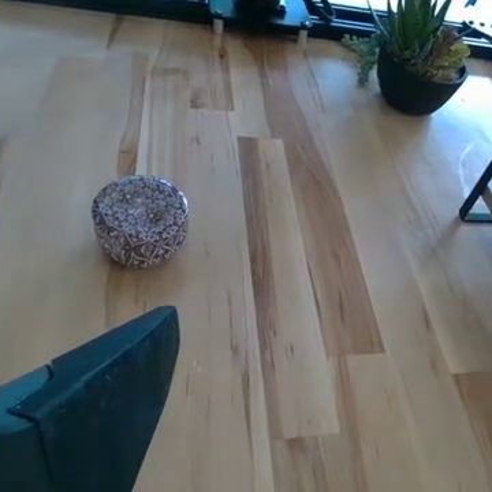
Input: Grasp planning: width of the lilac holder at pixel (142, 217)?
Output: About 5.9 cm, judging by the image.
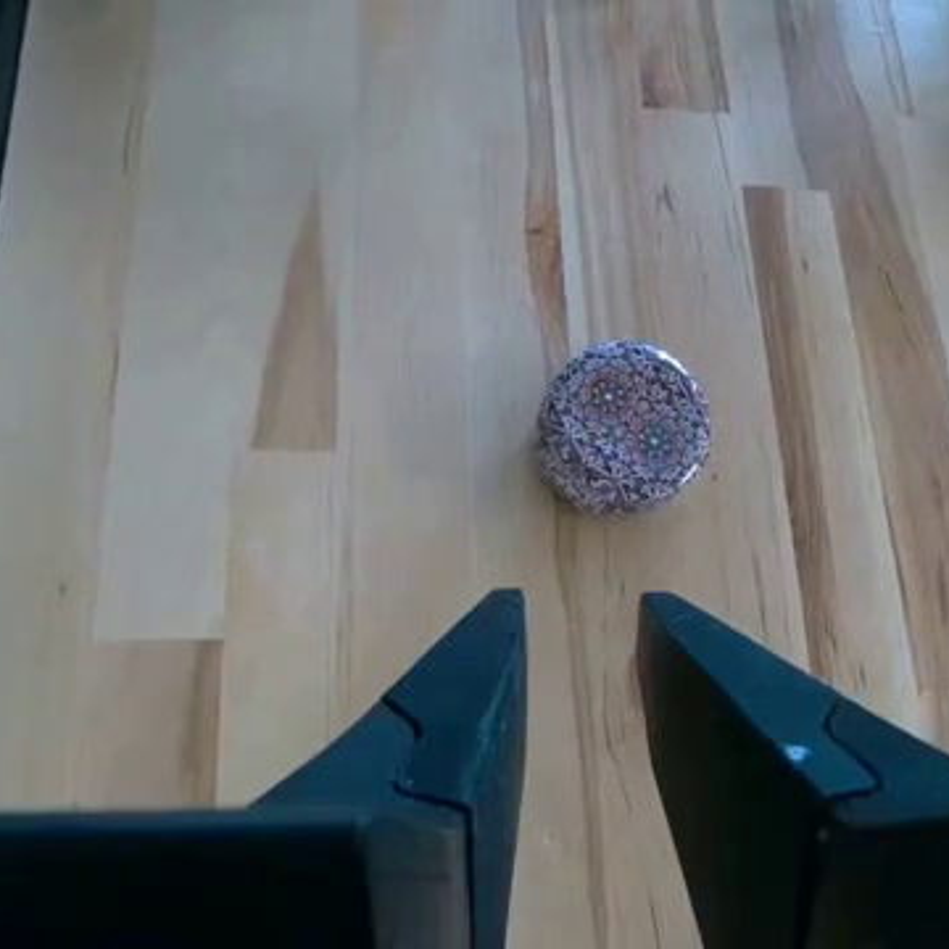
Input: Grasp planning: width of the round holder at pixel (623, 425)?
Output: About 6.3 cm, judging by the image.
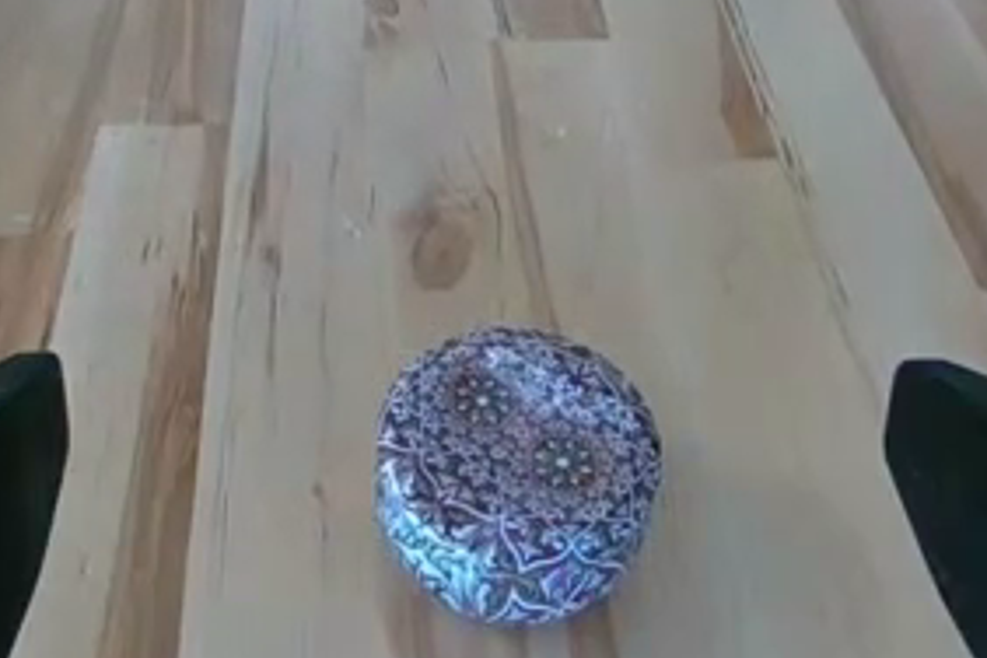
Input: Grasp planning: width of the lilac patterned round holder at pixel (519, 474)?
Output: About 6.1 cm, judging by the image.
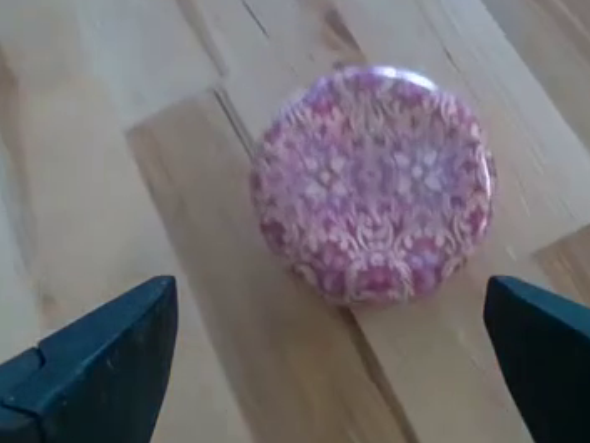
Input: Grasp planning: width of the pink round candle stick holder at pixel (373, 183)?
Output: About 5.9 cm, judging by the image.
